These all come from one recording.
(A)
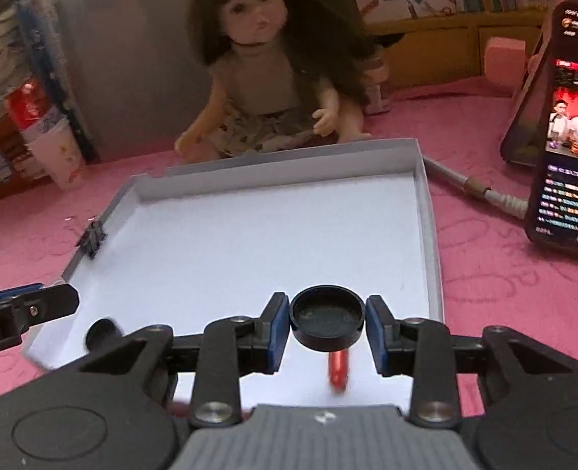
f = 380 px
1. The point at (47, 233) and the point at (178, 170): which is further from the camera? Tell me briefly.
The point at (47, 233) is the farther one.
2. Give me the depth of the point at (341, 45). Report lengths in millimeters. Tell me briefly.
349 mm.
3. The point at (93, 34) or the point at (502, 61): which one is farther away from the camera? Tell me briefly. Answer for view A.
That's the point at (93, 34).
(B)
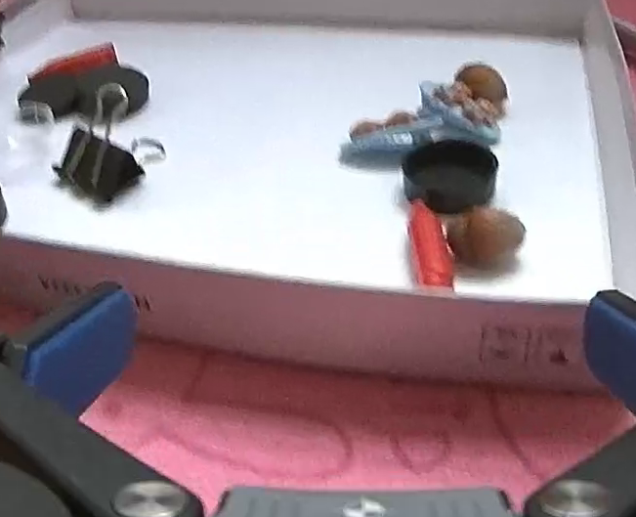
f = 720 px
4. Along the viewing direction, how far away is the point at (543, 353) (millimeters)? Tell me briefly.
That's 178 mm.
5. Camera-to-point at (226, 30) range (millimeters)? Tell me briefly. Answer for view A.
Somewhere near 336 mm.
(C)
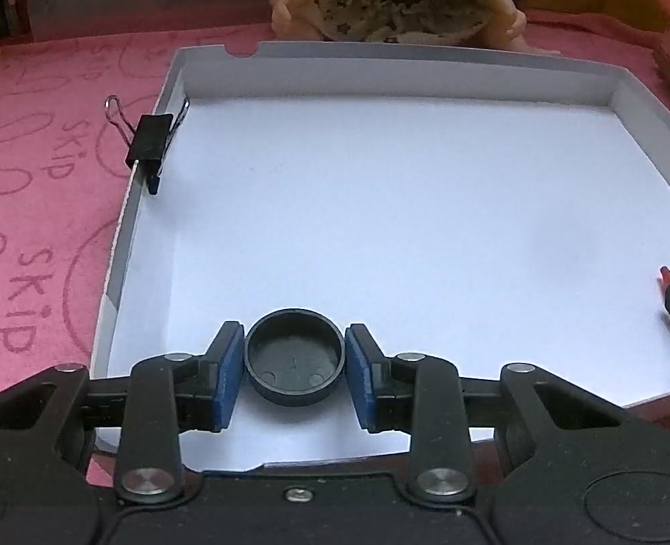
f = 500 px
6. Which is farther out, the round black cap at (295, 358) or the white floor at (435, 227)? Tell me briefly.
The white floor, I'd say.
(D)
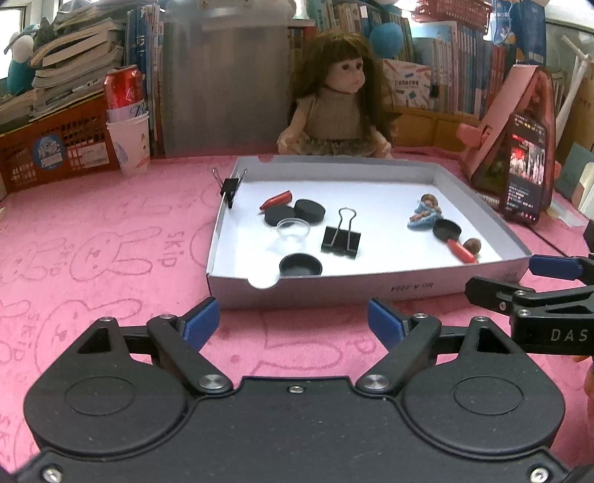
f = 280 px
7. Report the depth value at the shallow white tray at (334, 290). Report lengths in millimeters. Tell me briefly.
That's 187 mm.
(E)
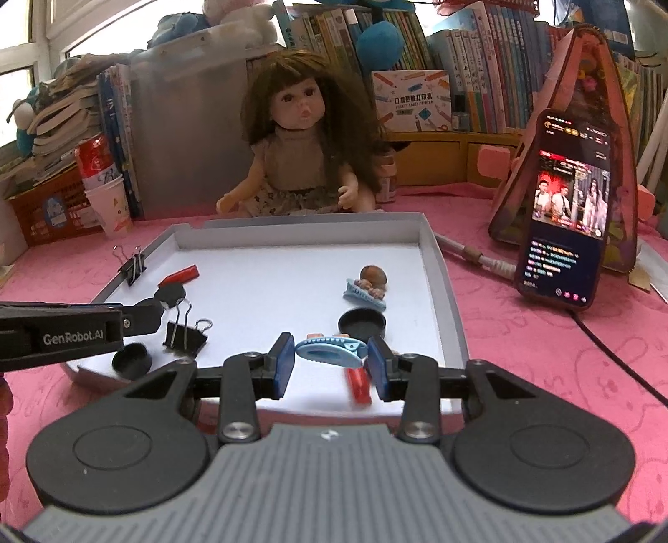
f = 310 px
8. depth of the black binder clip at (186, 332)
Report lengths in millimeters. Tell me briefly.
Roughly 215 mm.
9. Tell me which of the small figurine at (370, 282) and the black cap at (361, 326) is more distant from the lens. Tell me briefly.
The small figurine is farther.
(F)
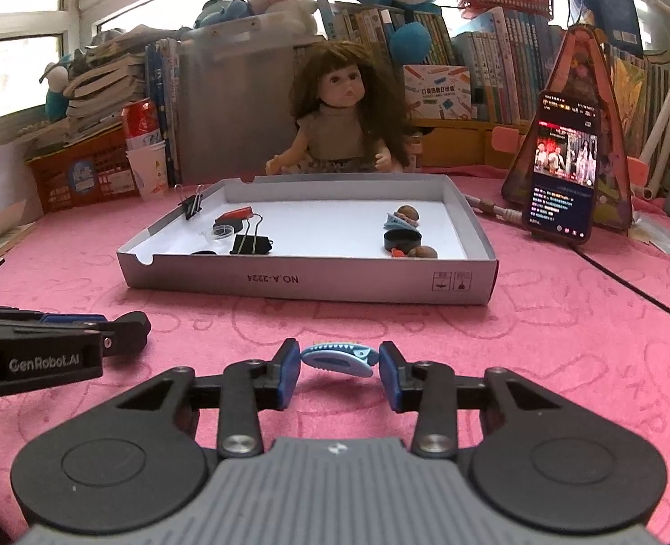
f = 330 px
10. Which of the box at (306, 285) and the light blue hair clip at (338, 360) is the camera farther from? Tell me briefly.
The farther one is the box.
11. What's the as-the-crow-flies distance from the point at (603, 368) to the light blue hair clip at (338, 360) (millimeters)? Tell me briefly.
~165 mm
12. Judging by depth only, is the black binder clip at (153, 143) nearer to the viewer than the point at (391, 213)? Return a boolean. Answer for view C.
True
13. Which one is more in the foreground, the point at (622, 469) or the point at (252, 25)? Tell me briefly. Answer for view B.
It's the point at (622, 469).
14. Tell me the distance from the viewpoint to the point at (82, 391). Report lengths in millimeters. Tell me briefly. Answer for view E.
I'd say 179 mm.
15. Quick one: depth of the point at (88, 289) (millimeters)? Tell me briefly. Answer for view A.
Estimated at 317 mm.
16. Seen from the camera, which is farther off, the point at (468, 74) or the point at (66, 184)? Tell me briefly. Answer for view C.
The point at (468, 74) is more distant.
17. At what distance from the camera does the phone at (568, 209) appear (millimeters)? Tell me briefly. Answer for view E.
About 202 mm from the camera.
